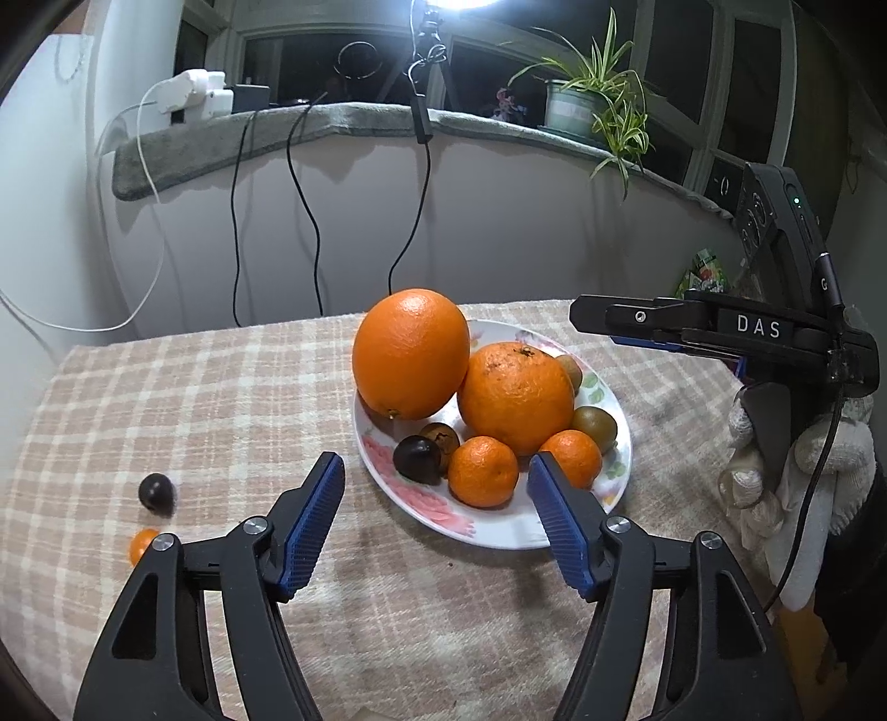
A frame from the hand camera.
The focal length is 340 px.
Prompt: width of the small dark round fruit located at x=417, y=456, in centimetres?
Response: Probably around 2.4 cm.

Prompt: Checking: how far is the small dark round fruit located at x=417, y=456 from my camera right now, in centimetres?
Response: It's about 16.5 cm away.

Prompt: Any idea how wide the big orange located at x=411, y=351 is, in centimetres?
Response: It measures about 6.3 cm.

